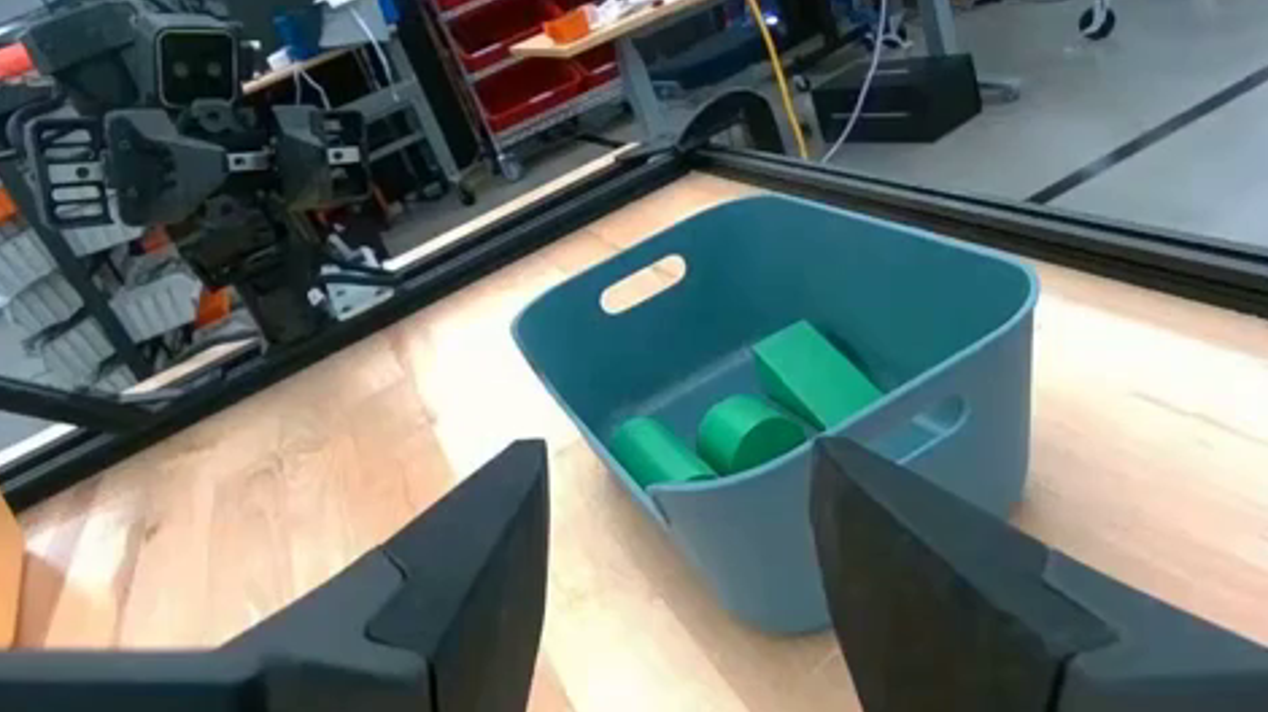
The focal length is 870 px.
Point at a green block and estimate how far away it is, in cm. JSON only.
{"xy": [813, 381], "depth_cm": 37.3}
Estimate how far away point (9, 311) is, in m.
2.428
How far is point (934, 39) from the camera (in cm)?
322.9
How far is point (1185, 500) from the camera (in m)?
0.271
